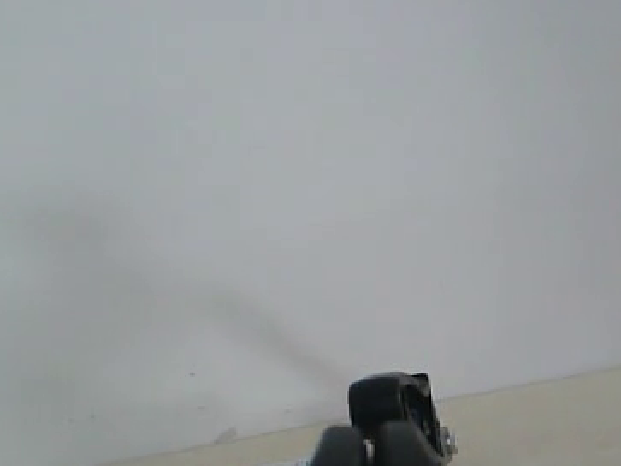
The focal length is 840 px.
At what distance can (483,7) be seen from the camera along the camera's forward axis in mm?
614

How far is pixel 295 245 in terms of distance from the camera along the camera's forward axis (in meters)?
0.688

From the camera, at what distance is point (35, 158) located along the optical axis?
704mm

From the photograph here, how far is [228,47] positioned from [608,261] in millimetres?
338

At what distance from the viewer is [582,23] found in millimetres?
606

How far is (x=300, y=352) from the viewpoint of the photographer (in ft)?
2.344

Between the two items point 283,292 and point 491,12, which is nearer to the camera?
point 491,12

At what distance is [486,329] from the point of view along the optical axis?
2.237ft

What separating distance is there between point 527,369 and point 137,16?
416mm

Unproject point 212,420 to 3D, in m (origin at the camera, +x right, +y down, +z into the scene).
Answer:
(-0.085, 0.165, 0.745)

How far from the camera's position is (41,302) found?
29.06 inches

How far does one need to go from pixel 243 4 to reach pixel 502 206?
0.817 feet

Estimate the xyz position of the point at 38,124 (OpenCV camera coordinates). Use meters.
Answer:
(-0.215, -0.086, 0.696)

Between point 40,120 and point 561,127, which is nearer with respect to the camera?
point 561,127

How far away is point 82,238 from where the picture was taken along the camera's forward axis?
28.22 inches

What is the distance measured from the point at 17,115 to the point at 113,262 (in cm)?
13.8

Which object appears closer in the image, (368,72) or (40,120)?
(368,72)

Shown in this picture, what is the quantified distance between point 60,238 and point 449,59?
35.0 cm

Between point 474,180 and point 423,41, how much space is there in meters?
0.112

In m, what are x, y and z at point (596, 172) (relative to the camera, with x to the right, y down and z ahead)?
(0.218, -0.047, 0.633)

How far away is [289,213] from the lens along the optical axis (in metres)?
0.681
